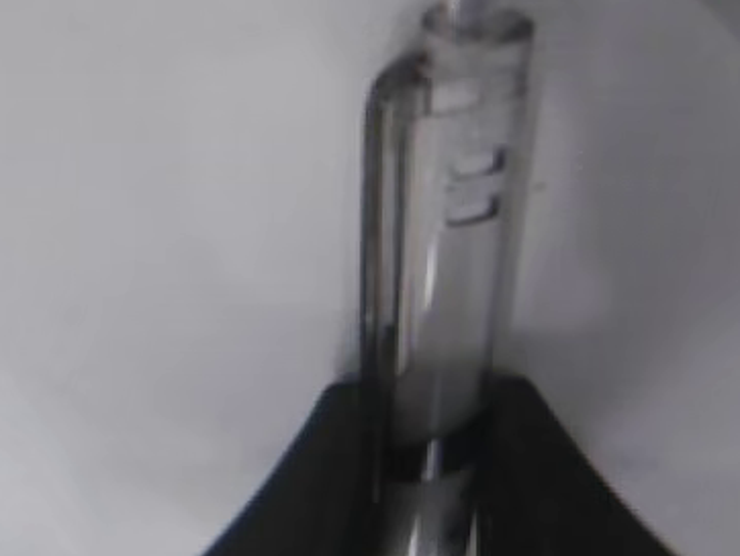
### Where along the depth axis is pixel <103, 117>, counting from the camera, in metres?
0.110

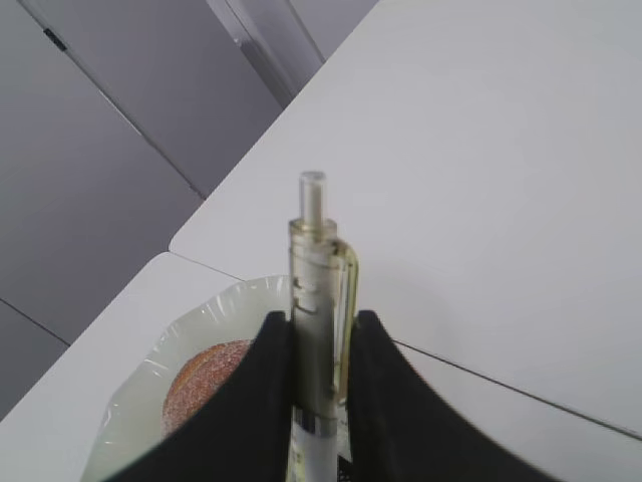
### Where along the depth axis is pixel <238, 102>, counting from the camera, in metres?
1.204

